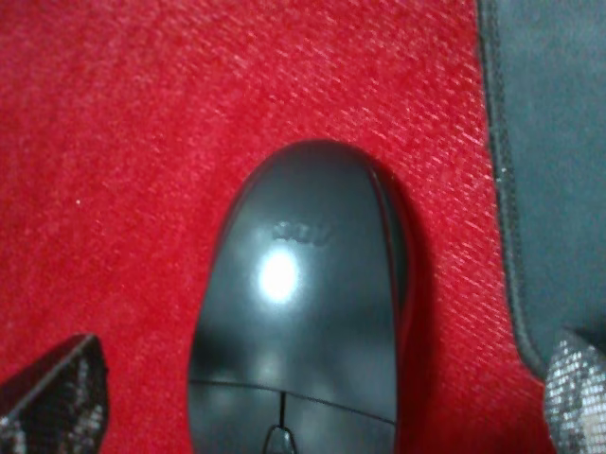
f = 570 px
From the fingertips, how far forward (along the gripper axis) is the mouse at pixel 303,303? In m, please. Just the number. 0.02
